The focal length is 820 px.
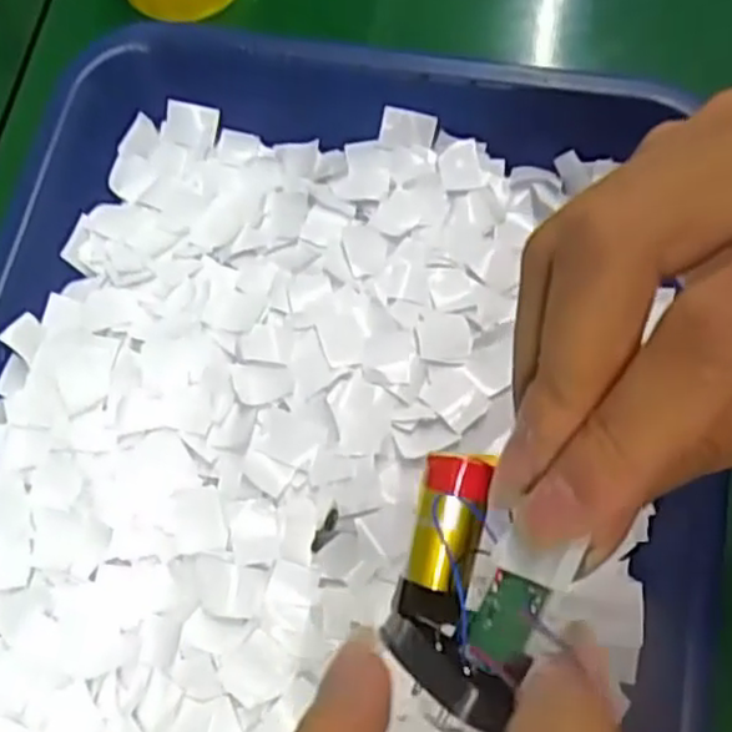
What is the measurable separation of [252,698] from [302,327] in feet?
0.390

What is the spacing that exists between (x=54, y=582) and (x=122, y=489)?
0.039 meters

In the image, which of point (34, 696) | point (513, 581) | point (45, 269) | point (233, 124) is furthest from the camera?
point (233, 124)

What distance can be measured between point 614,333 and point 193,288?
0.185m

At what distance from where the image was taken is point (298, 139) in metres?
0.327

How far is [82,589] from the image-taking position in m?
0.261

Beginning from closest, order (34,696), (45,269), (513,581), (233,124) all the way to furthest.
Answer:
(513,581), (34,696), (45,269), (233,124)

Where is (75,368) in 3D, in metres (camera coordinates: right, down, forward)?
(-0.099, 0.001, 0.278)

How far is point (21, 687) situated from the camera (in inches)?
10.20

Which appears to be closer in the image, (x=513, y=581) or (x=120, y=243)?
(x=513, y=581)

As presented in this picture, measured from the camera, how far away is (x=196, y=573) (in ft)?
0.838

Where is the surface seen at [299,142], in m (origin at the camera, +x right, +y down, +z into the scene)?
(-0.026, -0.088, 0.326)

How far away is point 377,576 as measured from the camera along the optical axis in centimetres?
25.5

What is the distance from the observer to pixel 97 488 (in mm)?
262

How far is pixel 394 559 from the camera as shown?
25.3 centimetres

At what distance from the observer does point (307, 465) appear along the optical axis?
0.260 m

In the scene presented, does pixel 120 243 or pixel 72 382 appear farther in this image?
pixel 120 243

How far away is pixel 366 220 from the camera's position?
0.304 m

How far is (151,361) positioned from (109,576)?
7.2 cm

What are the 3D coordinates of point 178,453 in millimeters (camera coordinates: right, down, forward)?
(-60, 28, 263)

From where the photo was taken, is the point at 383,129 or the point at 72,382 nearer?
the point at 72,382

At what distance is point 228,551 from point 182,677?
0.138 feet

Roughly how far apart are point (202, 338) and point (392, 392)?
0.066m
